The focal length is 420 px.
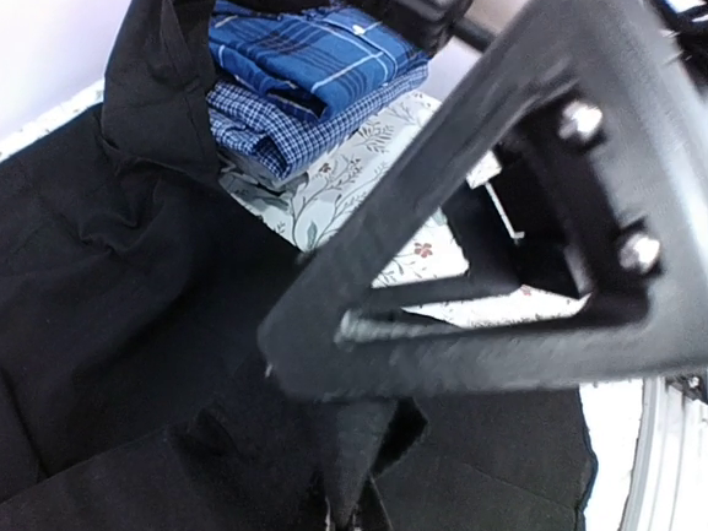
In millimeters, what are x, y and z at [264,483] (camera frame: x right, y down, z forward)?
(-53, 131, 224)

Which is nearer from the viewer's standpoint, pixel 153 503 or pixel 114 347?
pixel 153 503

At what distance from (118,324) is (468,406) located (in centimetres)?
24.7

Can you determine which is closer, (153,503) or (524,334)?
(524,334)

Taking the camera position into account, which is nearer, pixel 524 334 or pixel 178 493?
pixel 524 334

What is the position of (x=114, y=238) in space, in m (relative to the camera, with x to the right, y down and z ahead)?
(-0.179, -0.021, 0.279)

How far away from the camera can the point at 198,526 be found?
0.196m

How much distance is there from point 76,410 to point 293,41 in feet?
1.053

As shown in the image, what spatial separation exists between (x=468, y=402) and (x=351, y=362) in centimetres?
24.0

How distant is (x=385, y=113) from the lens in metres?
0.480

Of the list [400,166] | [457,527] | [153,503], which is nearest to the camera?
[400,166]

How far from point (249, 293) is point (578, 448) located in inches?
10.86

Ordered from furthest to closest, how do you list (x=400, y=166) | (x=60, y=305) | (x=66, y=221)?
1. (x=66, y=221)
2. (x=60, y=305)
3. (x=400, y=166)

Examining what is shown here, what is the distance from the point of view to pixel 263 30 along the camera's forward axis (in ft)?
1.030

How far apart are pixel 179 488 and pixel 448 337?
219mm

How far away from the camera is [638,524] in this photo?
9.56 inches

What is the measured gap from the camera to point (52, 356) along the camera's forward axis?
22.7 centimetres

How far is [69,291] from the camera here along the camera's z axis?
0.832 feet

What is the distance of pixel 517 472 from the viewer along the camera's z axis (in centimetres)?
25.2

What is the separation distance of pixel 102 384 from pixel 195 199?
14.5 centimetres

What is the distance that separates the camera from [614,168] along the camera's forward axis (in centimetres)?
5.2

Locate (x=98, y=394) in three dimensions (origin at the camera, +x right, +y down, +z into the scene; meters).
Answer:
(-0.162, 0.082, 0.223)

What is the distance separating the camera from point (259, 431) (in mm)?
242
